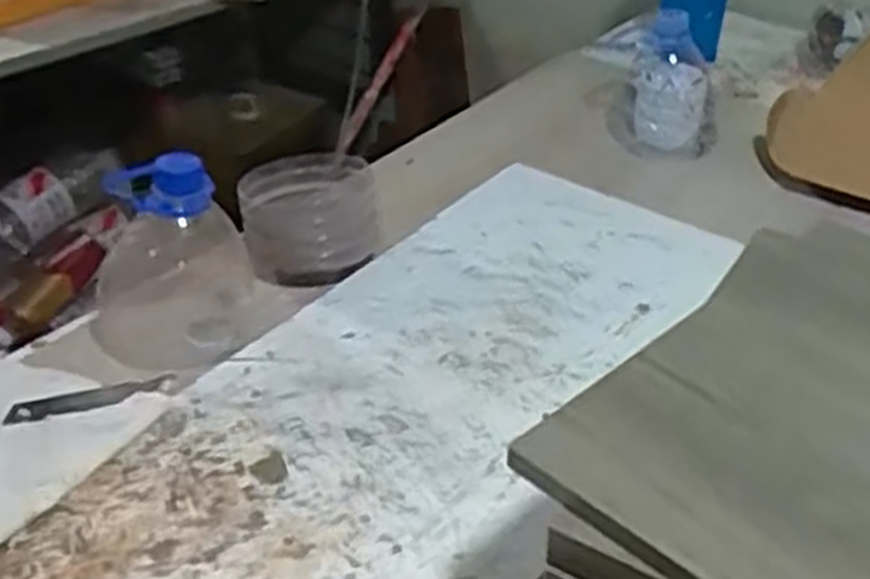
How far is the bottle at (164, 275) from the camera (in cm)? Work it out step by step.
Edge pixels: (173, 152), (173, 372)
Real size: about 14.5 cm
Size in pixels = 372 - 152 = 220 px
Focal length: about 1030 px
Distance = focal length * real size / size in pixels = 1030 * 14.5 / 220 = 67.9 cm
